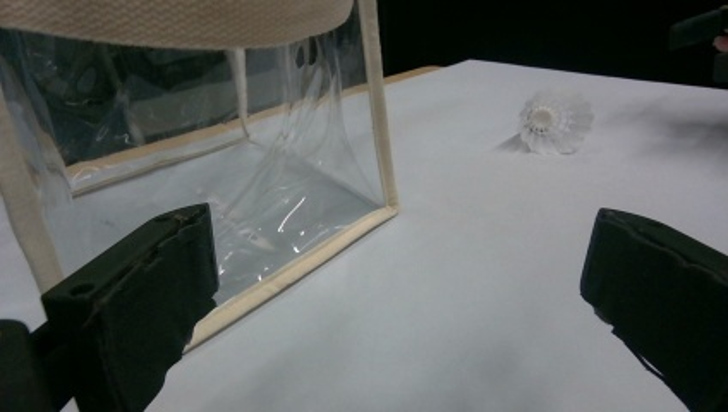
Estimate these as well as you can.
Operator: Is the spot at pixel x=165, y=193 nearer the camera than the spot at pixel x=145, y=251, or is it the reverse?
Robot: The spot at pixel x=145, y=251
Operator: Is the spot at pixel x=428, y=107 nearer the camera than the spot at pixel x=148, y=333, or is it the reverse?
Robot: The spot at pixel x=148, y=333
Operator: Is the spot at pixel x=146, y=206 nearer the camera than the spot at pixel x=363, y=380, or is it the reverse?
Robot: The spot at pixel x=363, y=380
